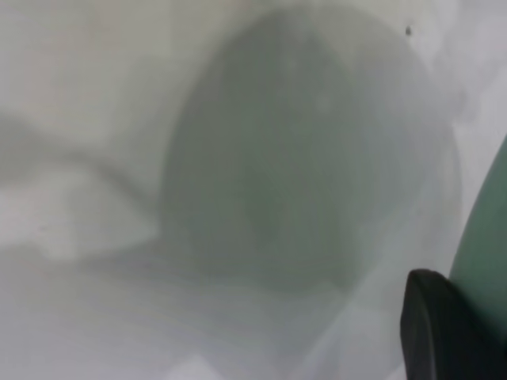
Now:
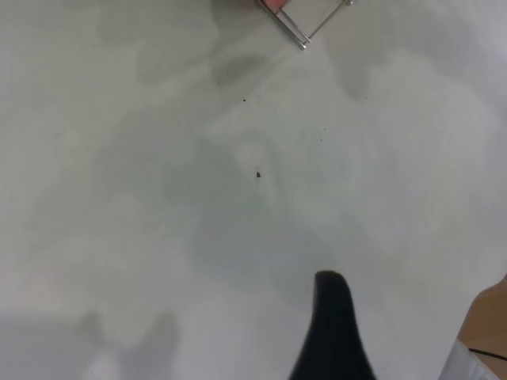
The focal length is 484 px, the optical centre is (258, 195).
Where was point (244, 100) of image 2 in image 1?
out of view
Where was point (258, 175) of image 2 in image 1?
[408, 31]
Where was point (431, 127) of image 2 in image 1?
out of view
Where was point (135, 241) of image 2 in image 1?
[244, 65]
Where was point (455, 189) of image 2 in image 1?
out of view
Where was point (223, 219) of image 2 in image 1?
[356, 77]
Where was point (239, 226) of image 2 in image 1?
[372, 95]
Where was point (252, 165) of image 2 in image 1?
[404, 11]
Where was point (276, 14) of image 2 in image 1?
out of view
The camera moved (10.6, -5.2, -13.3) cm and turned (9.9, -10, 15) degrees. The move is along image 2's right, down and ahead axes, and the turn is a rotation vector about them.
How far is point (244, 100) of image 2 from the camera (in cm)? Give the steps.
Same point in image 1: out of view, so can't triangulate
Depth ≈ 40.5 cm
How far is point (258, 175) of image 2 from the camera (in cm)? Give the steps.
Same point in image 1: (408, 31)
Lens distortion: small
Corrected for the turn = (408, 31) rotated by (-9.9, 10, -15) degrees = (457, 68)
Parallax in x = 457 - 258 = 199 px
Pixels from centre = 457 - 258 = 199 px
Depth = (focal length * move right - pixels from centre * move ahead) / parallax = (484 * 10.6 - 199 * (-13.3)) / 199 = (5130.4 - (-2646.7)) / 199 = 7777.1 / 199 = 39.1 cm
